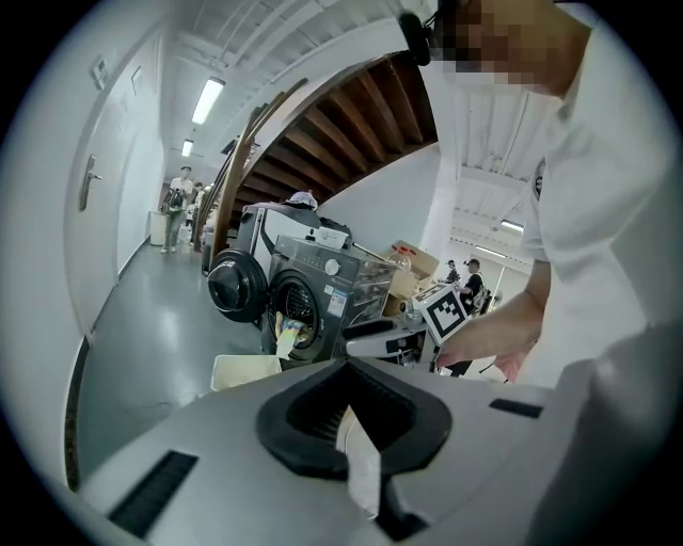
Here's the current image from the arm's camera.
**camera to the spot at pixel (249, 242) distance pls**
Roughly 1.23 metres.

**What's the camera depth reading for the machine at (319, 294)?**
Maybe 0.71 metres.

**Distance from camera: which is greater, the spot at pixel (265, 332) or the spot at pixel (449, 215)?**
The spot at pixel (449, 215), it's more distant.

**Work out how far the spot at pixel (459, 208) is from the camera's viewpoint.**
It's roughly 3.17 metres from the lens.

